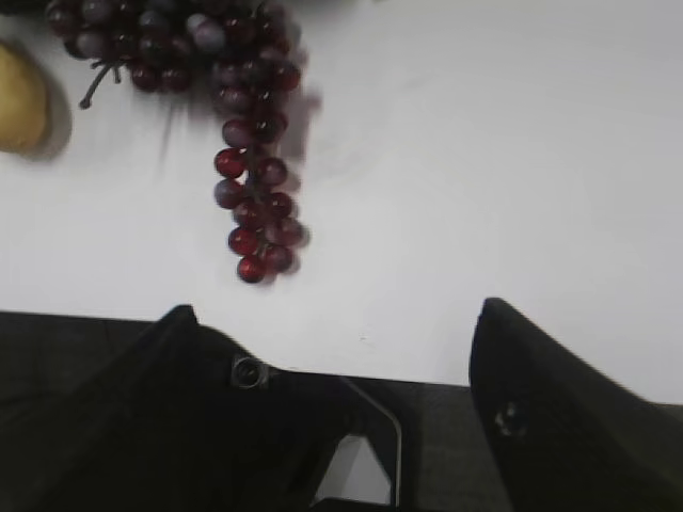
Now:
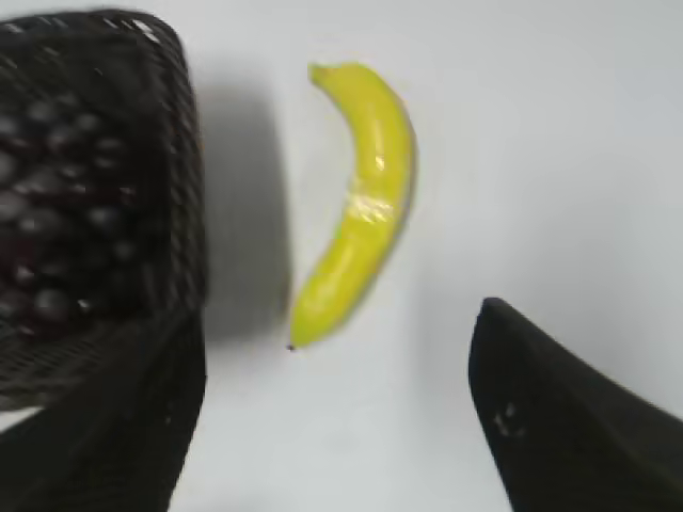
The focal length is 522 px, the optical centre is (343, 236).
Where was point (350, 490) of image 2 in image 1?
[422, 103]
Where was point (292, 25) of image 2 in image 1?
out of view
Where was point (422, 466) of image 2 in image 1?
[497, 76]
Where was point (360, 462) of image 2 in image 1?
[432, 75]
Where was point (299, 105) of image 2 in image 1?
out of view
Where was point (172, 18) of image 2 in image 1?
out of view
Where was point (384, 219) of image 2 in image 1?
out of view
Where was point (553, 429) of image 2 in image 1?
on the gripper
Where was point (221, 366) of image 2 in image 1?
out of view
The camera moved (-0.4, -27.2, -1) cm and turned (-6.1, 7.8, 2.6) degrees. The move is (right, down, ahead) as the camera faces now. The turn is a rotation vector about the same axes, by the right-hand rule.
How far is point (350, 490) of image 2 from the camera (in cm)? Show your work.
In image 1: (422, 103)
Lens distortion: small
With the camera's turn undone = (422, 103) rotated by (6.1, -7.8, -2.6) degrees = (344, 42)
Disparity in y = 42 - 490 = -448 px
Pixels from centre = 42 - 236 = -194 px
Depth = (focal length * move down - pixels from centre * move ahead) / disparity = (522 * (-27.2) - (-194) * (-1)) / (-448) = (-14198.4 - 194) / (-448) = -14392.4 / (-448) = 32.1 cm
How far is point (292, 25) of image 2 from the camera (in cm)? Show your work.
In image 1: out of view, so can't triangulate
Estimated depth ≈ 32.3 cm
